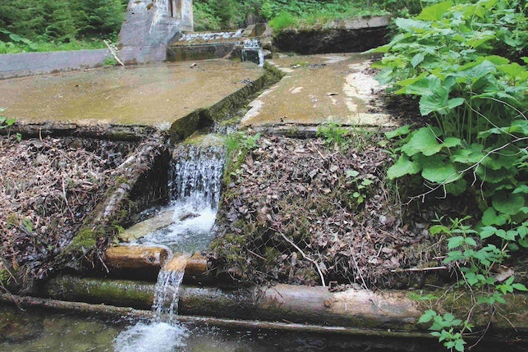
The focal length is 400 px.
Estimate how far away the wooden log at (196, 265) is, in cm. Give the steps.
Endpoints: (196, 252), (196, 275)
True span: about 14.9 cm
Apparent span = 275 - 252 = 23 px
Distance from the camera = focal length * true span / apparent span = 400 * 14.9 / 23 = 259.1 cm
